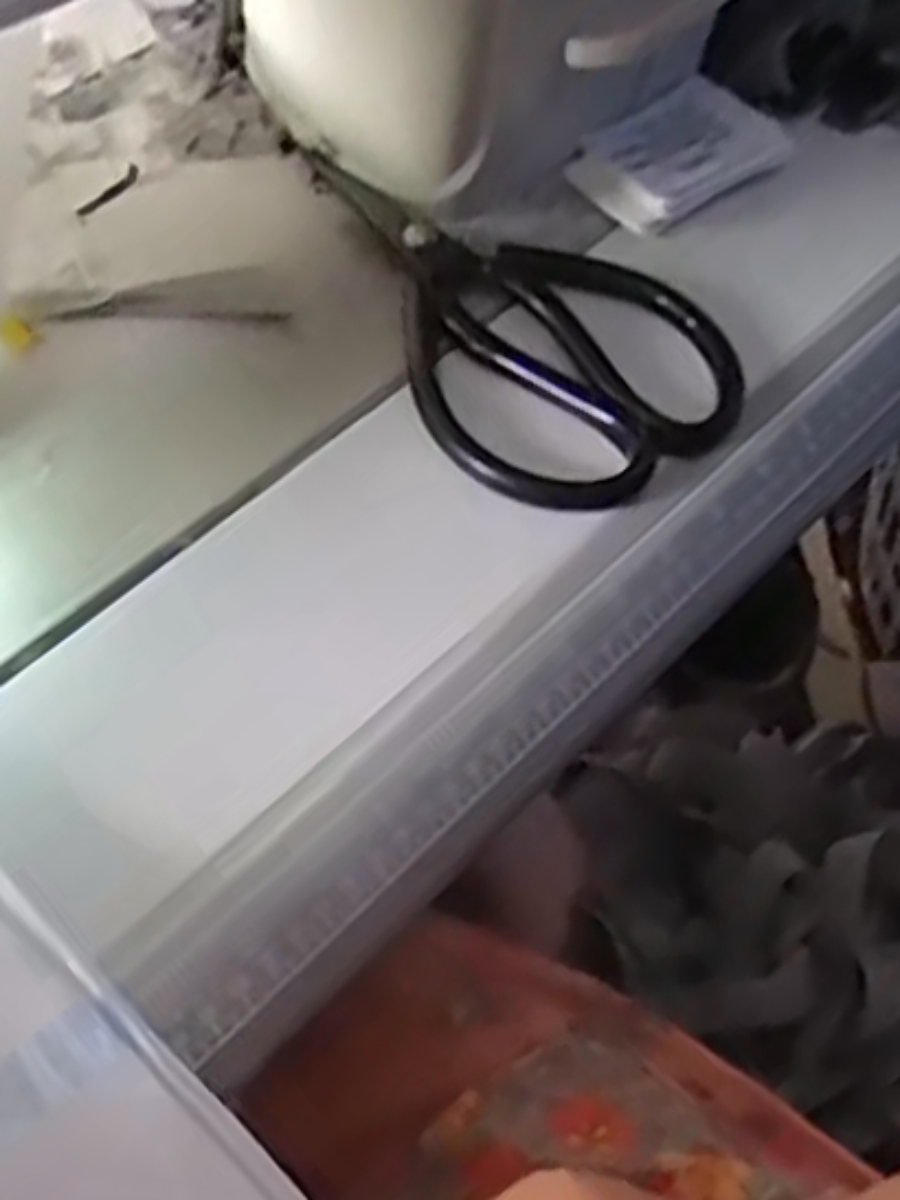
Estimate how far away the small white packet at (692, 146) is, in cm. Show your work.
Endpoints: (600, 213), (766, 114)
Actual size: about 7.0 cm
Apparent size = sqrt((766 - 600)^2 + (213 - 114)^2) = 193 px
Focal length: about 1310 px
Distance from the camera = focal length * actual size / apparent size = 1310 * 7.0 / 193 = 47.5 cm
